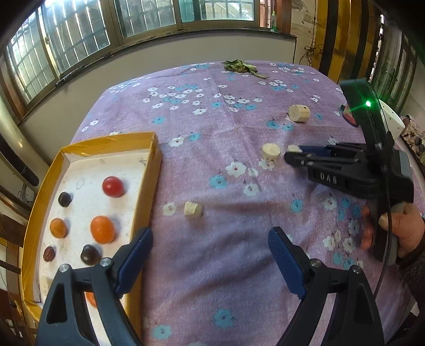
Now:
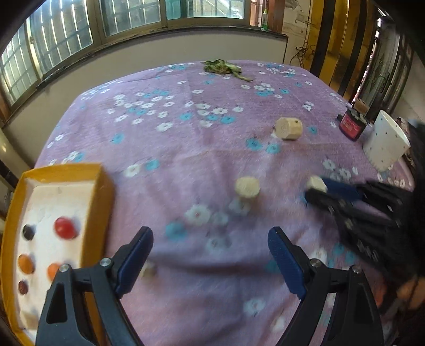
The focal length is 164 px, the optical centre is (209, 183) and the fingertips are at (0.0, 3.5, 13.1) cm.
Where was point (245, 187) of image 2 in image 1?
[269, 149]
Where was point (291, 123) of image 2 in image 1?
[301, 109]
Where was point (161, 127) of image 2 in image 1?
[196, 111]
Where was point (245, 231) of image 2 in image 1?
[272, 181]
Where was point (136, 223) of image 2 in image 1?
[183, 179]
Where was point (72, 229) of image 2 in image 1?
[121, 187]
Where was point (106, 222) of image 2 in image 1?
[157, 179]
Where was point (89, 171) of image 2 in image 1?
[140, 140]
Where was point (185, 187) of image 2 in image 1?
[223, 151]
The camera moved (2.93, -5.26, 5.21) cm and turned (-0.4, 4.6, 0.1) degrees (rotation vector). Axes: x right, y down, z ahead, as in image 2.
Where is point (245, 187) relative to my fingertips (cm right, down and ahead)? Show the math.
Match in image 1: (269, 149)
Lens distortion: too large to triangulate
Estimated depth ~ 16.8 cm
Right of the camera = (x - centre x) * depth / focal length = (245 - 209) * 16.8 / 164 = 3.7 cm
Down from the camera = (y - centre y) * depth / focal length = (187 - 183) * 16.8 / 164 = 0.4 cm
From the fingertips = (right, down, depth) - fingertips = (3.7, 0.4, 16.8) - (0.0, 3.5, 13.1) = (3.7, -3.1, 3.7) cm
Between the fingers? no
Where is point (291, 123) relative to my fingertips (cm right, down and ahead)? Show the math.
Match in image 1: (301, 109)
Lens distortion: too large to triangulate
Estimated depth ~ 20.3 cm
Right of the camera ~ 11.8 cm
Down from the camera ~ -8.5 cm
From the fingertips = (right, down, depth) - fingertips = (11.8, -8.5, 20.3) - (0.0, 3.5, 13.1) = (11.8, -12.0, 7.2) cm
Between the fingers? no
